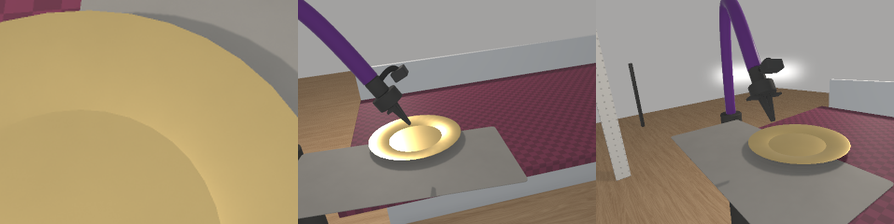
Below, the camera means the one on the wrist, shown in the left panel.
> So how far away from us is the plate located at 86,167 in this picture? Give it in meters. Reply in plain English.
The distance between the lens and the plate located at 86,167 is 0.214 meters.
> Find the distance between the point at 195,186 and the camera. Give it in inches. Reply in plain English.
The estimated depth of the point at 195,186 from the camera is 7.9 inches.
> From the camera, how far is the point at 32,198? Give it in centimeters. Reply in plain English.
From the viewpoint of this photo, the point at 32,198 is 21.3 centimeters away.
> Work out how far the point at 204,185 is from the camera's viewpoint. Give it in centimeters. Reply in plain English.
The point at 204,185 is at a depth of 20.0 centimeters.
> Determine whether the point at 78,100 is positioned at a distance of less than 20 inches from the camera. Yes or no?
yes
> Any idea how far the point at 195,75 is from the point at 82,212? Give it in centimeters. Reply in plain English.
Measured point to point, the point at 195,75 and the point at 82,212 are 8.7 centimeters apart.
